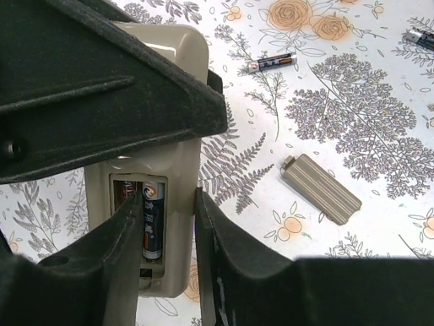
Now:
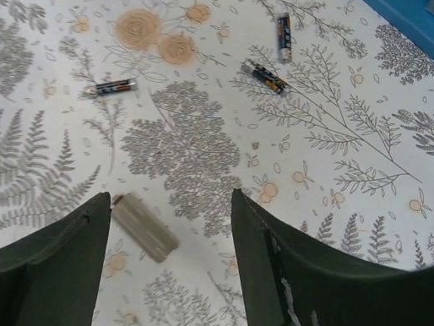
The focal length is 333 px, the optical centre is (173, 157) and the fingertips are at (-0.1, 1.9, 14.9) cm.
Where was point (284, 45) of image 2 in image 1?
out of view
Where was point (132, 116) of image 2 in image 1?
[293, 87]
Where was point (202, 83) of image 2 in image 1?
[362, 54]
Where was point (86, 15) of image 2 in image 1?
[238, 6]
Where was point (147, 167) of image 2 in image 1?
[315, 132]
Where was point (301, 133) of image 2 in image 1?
out of view
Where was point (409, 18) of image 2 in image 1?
out of view
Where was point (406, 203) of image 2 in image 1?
out of view
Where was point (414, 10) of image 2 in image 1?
out of view
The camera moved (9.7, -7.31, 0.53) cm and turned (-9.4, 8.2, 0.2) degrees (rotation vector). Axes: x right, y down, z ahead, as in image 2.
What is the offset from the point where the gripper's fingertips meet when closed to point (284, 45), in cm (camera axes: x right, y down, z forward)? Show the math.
Same point in image 1: out of view, so can't triangulate
Estimated depth ≈ 27.0 cm
Right of the camera ≈ 9.1 cm
Down from the camera ≈ -9.2 cm
Offset = (right, down, depth) - fingertips = (9.1, -9.2, 27.0) - (-0.1, 1.9, 14.9) = (9.2, -11.1, 12.1) cm
Between the fingers? no
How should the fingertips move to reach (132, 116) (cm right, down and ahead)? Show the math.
Same point in image 1: (293, 87)
Lens distortion: small
Corrected for the turn = (293, 87) rotated by (9.4, -8.2, -0.2) degrees = (245, 31)
Shift in x = 245 - 132 = 113 px
Pixels from centre = 245 - 173 = 72 px
Depth = (focal length × move right - pixels from centre × move ahead) / shift = (333 × 9.7 - 72 × 0.53) / 113 = (3230.1 - 38.16) / 113 = 3191.94 / 113 = 28.2 cm
Right of the camera = (x - centre x) × depth / focal length = (132 - 173) × 28.2 / 333 = -3.5 cm
Down from the camera = (y - centre y) × depth / focal length = (116 - 157) × 28.2 / 333 = -3.5 cm
Offset = (right, down, depth) - fingertips = (-3.5, -3.5, 28.2) - (-0.1, 1.9, 14.9) = (-3.4, -5.4, 13.3) cm
Between the fingers? no
